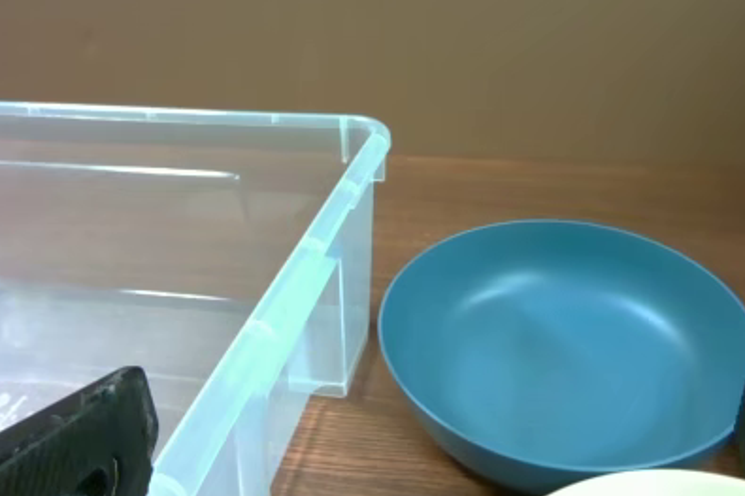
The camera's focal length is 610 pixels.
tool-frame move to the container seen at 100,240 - left 0.242 m, down 0.136 m and forward 0.276 m
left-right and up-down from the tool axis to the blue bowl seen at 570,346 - right 0.065 m and down 0.181 m
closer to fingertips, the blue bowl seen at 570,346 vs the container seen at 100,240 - the blue bowl
